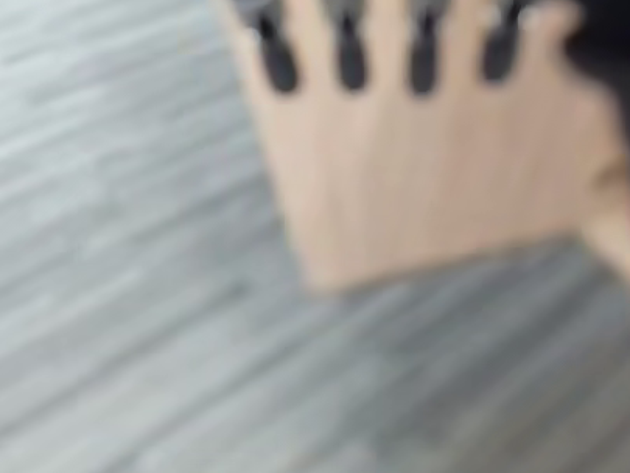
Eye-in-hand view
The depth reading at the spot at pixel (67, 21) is 39.4 inches.
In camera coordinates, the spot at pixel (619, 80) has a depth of 3.2 inches.
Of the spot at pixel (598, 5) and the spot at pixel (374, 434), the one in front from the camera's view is the spot at pixel (598, 5).
